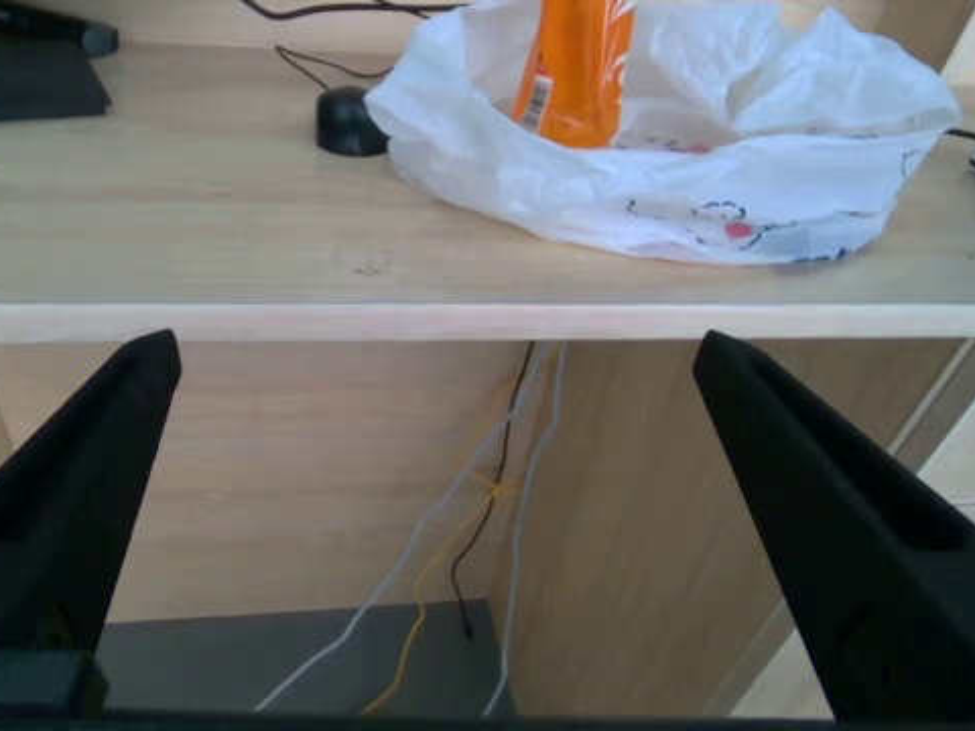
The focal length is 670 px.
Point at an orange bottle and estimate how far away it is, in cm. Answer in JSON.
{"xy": [571, 82], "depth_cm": 39.9}
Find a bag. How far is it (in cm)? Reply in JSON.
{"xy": [711, 189], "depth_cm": 31.0}
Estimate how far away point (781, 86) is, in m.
0.404
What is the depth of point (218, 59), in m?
0.591
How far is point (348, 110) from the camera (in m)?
0.430
